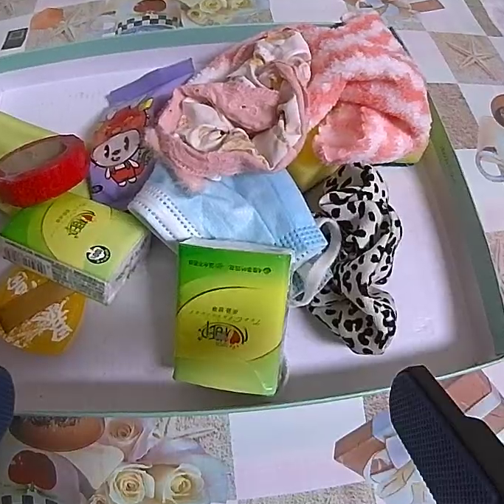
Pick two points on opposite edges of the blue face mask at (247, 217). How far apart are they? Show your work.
Real span ≈ 9.0 cm
Edge pixels: (153, 173), (333, 259)
Span in the image = √((333 − 153)² + (259 − 173)²) = 199 px
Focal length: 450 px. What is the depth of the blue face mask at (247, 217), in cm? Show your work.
Distance from the camera = focal length × real span / span in the image = 450 × 9.0 / 199 = 20.4 cm
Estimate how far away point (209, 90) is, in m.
0.210
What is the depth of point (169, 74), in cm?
25.9
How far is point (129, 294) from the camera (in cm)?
23.3
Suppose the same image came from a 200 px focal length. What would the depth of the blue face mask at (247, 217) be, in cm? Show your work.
Distance from the camera = focal length × real span / span in the image = 200 × 9.0 / 199 = 9.0 cm
